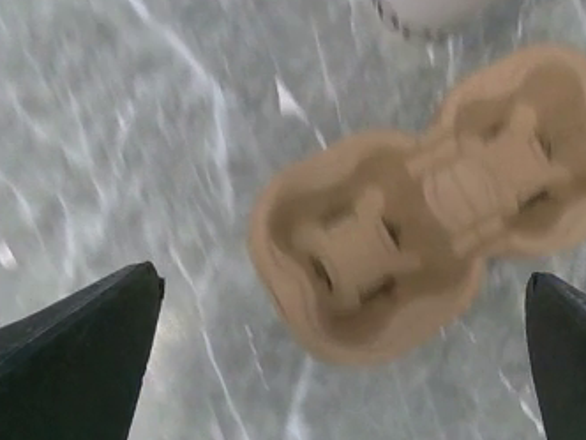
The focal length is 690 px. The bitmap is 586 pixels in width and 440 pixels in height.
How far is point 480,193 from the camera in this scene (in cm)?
34.5

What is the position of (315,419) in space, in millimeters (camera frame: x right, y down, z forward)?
(13, 111, 388)

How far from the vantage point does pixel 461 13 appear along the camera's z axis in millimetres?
376

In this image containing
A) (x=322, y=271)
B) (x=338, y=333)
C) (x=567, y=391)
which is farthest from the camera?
(x=322, y=271)

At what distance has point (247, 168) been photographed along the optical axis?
1.340 feet

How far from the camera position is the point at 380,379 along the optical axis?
0.396 metres

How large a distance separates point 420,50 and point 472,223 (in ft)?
0.457

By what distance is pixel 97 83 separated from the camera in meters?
0.408

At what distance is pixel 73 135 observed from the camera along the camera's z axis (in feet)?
1.317

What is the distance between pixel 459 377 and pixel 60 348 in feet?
1.078

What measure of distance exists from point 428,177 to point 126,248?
171 mm

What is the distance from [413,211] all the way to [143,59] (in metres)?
0.183

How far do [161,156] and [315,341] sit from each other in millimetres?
148

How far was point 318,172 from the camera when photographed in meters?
0.340

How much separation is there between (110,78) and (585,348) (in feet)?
1.160

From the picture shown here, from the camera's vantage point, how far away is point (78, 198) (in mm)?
396

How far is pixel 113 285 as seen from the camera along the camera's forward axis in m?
0.134

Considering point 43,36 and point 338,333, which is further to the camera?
point 43,36

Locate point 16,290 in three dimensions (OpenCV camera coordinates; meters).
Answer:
(-0.146, 0.037, 0.385)

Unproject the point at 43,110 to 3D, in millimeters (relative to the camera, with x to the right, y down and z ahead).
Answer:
(-139, -62, 402)

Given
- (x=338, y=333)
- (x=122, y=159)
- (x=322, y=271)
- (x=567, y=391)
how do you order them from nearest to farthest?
(x=567, y=391)
(x=338, y=333)
(x=322, y=271)
(x=122, y=159)

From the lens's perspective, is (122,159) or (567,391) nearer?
(567,391)

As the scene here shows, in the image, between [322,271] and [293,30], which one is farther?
[293,30]
